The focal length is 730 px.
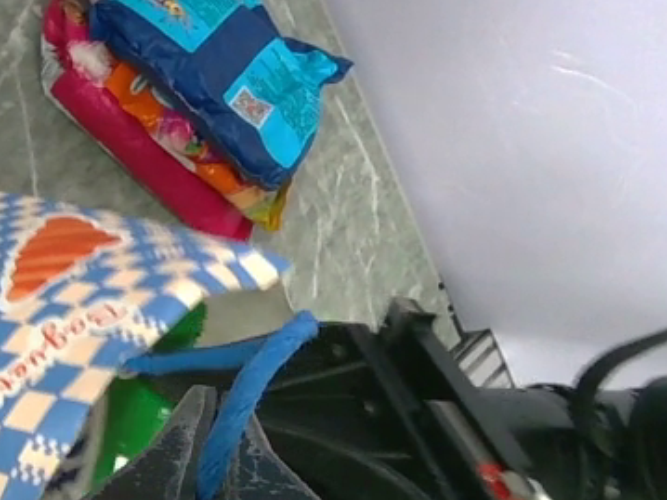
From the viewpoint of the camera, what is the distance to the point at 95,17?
514 mm

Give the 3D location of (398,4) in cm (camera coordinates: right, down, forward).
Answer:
(6.7, -26.0, 81.4)

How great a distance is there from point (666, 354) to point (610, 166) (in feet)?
0.674

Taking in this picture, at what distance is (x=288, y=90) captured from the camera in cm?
59.1

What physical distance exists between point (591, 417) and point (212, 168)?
1.225 feet

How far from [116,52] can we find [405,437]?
40.6 centimetres

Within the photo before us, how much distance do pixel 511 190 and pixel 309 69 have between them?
0.988 ft

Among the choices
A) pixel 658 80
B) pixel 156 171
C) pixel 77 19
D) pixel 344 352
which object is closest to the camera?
pixel 344 352

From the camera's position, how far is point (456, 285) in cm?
90.4

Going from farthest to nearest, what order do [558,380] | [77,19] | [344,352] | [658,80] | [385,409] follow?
1. [558,380]
2. [658,80]
3. [77,19]
4. [344,352]
5. [385,409]

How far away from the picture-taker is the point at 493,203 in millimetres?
836

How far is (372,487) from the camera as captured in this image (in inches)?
8.57

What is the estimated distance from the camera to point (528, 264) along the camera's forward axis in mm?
840

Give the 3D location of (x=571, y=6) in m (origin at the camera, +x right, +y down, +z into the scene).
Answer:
(0.216, -0.221, 0.715)

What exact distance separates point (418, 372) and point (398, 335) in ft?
0.049

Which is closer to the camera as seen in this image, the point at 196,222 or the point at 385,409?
the point at 385,409

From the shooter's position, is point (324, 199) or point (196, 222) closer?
point (196, 222)

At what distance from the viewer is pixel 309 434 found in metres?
0.227

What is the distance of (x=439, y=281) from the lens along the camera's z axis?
870 millimetres

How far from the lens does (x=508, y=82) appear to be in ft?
2.545

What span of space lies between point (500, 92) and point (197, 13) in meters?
0.358

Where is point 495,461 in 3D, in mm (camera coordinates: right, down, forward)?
(47, 62, 213)

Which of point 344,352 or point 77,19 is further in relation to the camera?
point 77,19
